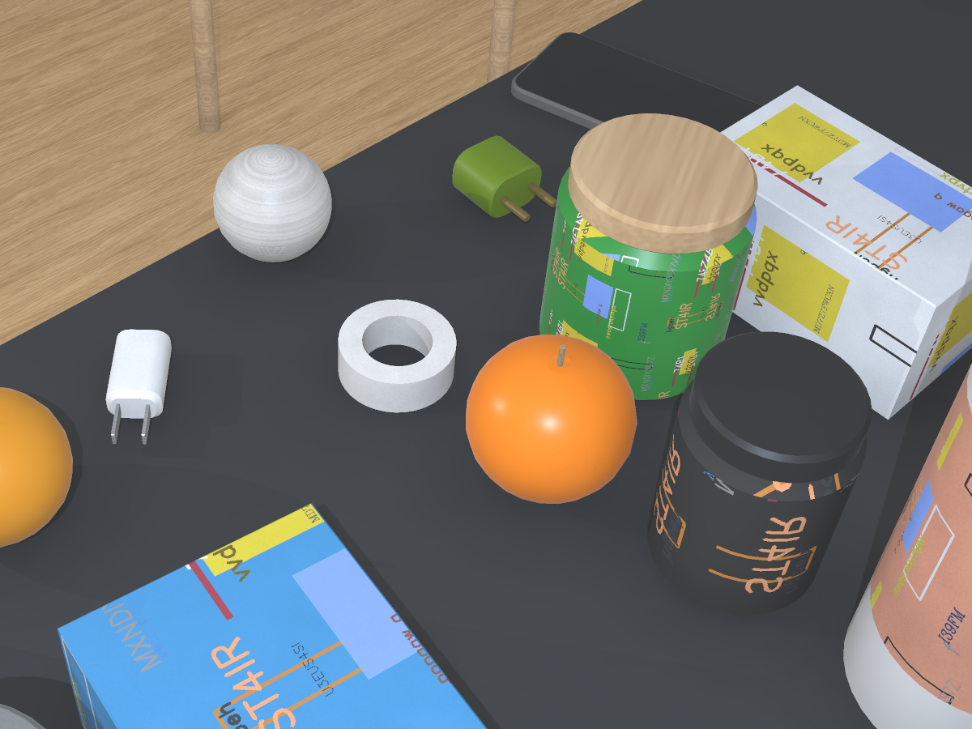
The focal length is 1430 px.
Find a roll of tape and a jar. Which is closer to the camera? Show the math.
Roll of tape: pixel (391, 380), depth: about 63.0 cm
Jar: pixel (758, 471), depth: about 51.6 cm
Depths: 51.6 < 63.0
Answer: jar
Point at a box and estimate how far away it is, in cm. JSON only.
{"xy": [856, 246], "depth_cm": 63.2}
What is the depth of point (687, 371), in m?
0.645
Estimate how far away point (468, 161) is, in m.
0.731
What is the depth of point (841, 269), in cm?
63.8
